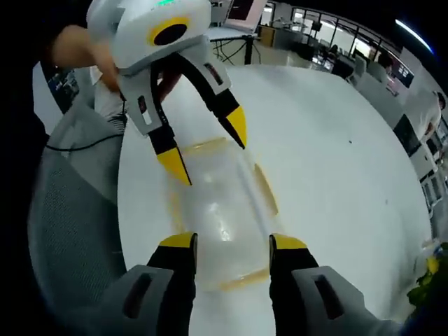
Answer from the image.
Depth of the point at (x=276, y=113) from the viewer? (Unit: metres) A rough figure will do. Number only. 0.35
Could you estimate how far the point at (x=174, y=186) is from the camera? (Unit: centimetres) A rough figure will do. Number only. 25
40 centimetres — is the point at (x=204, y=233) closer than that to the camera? Yep
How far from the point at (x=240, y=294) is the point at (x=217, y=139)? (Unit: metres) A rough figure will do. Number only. 0.28
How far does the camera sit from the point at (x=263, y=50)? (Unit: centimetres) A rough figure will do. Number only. 284
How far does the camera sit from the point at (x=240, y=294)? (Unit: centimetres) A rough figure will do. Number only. 16
